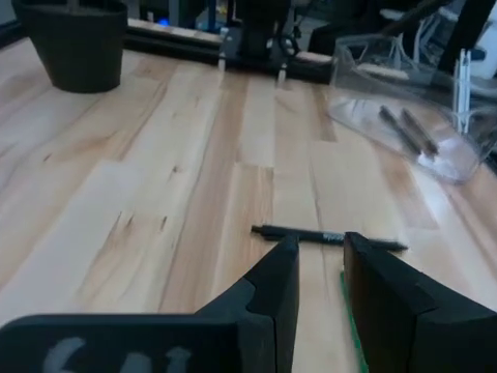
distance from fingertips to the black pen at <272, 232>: 18.8 cm.
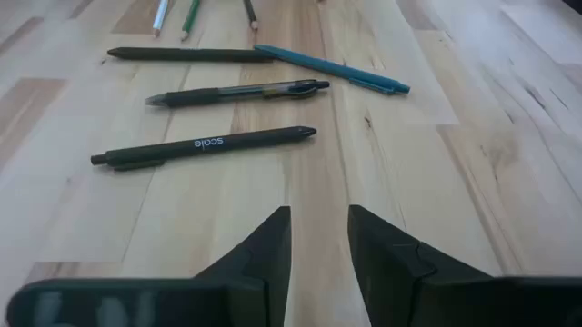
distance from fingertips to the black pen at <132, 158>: 13.6 cm.
